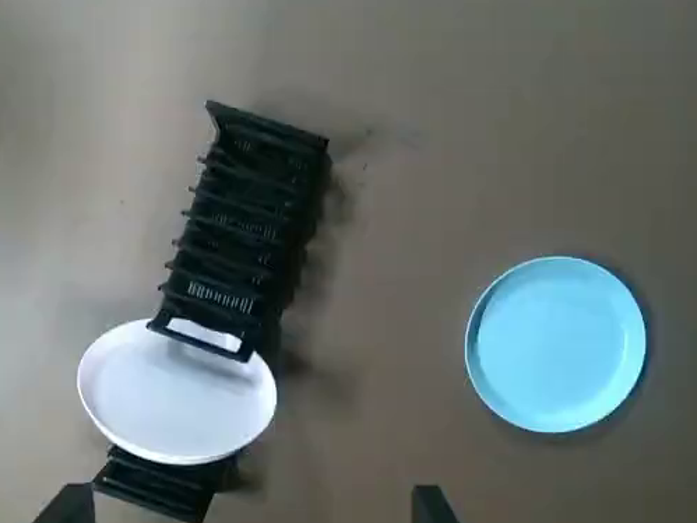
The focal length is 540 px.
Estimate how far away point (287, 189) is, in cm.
53.9
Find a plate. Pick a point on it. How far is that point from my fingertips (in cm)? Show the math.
Where the fingertips would meet: pixel (257, 490), depth ≈ 15.6 cm
Plate: pixel (556, 339), depth ≈ 57.1 cm
Ahead = object depth − fingertip depth = 57.1 − 15.6 = 41.5 cm
Right of the fingertips ≈ 29.4 cm
Down from the fingertips ≈ -1.4 cm
Straight-line distance = √(ahead² + right² + down²) = √(41.5² + 29.4² + (-1.4)²) = 50.9 cm
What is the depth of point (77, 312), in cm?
60.8
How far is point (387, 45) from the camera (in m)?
0.56
